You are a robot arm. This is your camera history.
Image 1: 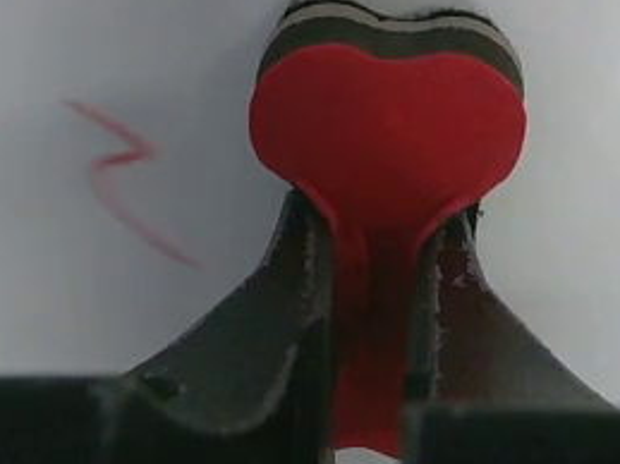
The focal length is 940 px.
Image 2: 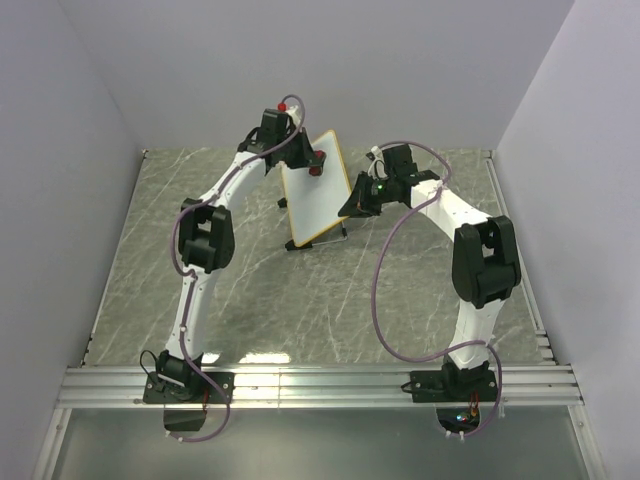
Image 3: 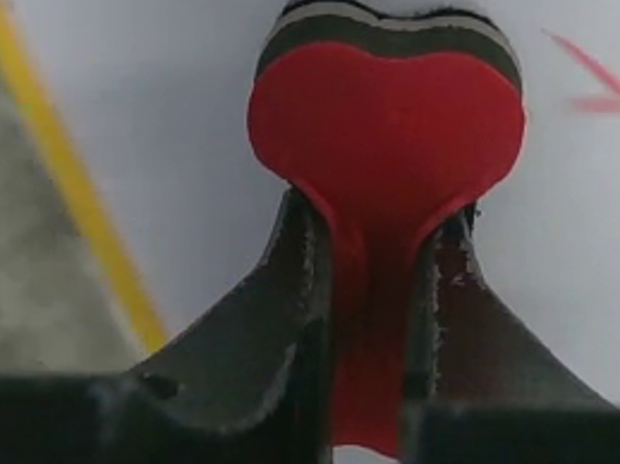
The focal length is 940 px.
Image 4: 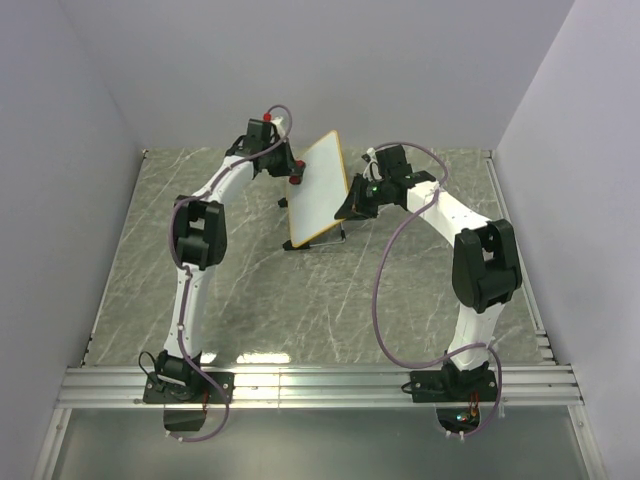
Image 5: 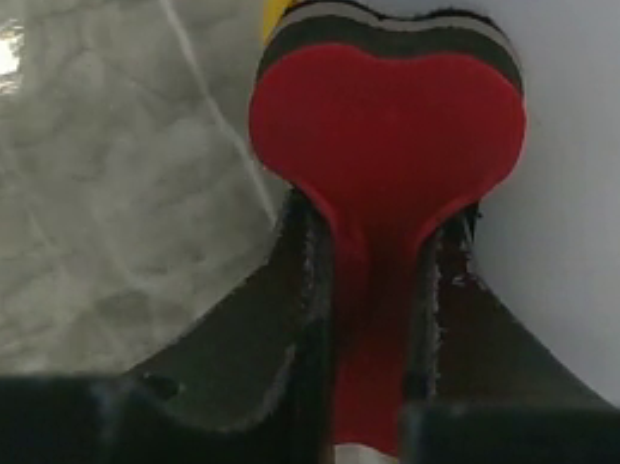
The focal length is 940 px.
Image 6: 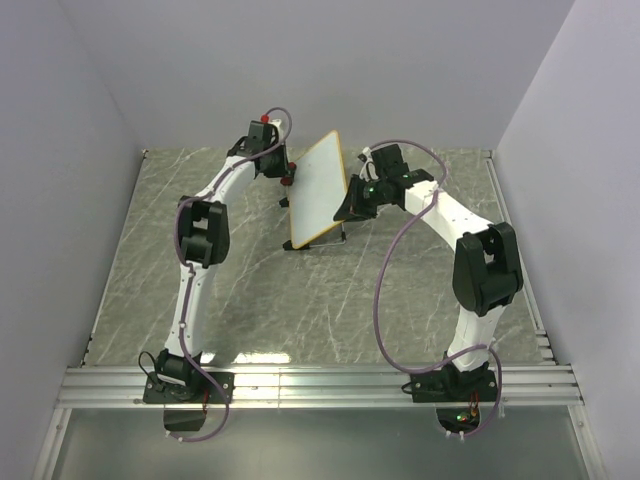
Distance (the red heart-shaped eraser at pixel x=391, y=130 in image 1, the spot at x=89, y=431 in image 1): 87 mm.
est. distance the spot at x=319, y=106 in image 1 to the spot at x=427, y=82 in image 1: 14 mm.
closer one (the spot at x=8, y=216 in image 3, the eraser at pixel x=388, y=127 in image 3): The eraser at pixel x=388, y=127 in image 3.
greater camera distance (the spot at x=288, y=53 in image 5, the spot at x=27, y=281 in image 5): The spot at x=27, y=281 in image 5.
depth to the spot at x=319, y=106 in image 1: 121 mm.
